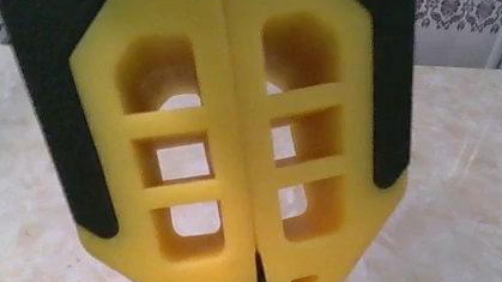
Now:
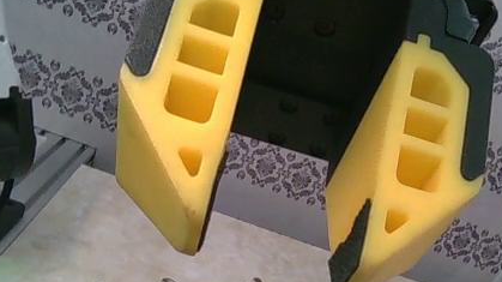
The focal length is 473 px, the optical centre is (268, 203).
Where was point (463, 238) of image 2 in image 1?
[451, 1]
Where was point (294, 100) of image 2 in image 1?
moved
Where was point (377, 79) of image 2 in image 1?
moved
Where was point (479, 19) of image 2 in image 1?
moved
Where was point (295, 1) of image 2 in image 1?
moved
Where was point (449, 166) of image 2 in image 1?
moved
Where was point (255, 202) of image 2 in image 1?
hidden
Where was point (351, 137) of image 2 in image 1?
moved
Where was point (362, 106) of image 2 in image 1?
moved
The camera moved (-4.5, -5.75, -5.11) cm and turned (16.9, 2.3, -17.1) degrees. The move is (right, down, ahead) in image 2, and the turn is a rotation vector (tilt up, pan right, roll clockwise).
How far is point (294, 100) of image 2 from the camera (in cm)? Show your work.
In image 1: it moved, so can't triangulate
Depth ~ 16.0 cm
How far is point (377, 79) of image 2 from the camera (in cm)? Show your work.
In image 1: it moved, so can't triangulate
Depth ~ 13.6 cm
